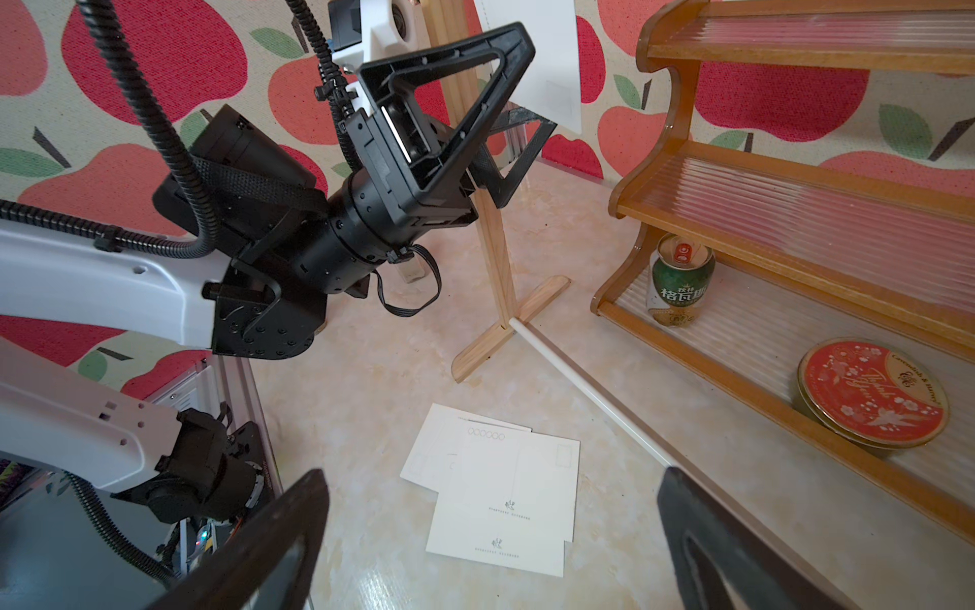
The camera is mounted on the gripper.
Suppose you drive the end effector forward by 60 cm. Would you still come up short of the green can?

no

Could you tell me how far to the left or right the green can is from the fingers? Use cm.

For the green can: 20.3 cm right.

